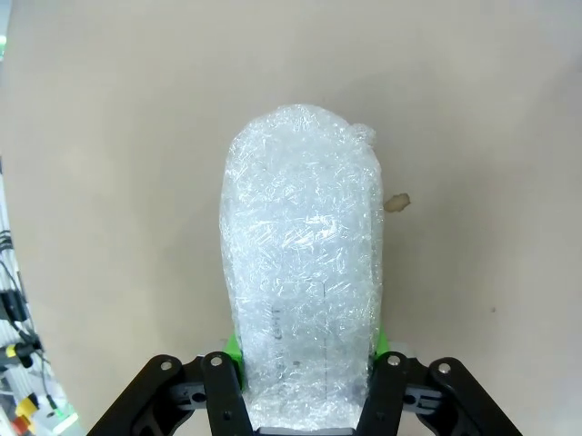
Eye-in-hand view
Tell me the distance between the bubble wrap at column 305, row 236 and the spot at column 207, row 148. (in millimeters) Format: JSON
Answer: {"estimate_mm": 126}
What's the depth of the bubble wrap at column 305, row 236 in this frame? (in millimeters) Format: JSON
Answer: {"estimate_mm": 98}
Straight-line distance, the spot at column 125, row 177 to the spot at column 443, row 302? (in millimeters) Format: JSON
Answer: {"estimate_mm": 229}
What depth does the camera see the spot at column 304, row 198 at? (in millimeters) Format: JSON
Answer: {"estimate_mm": 96}
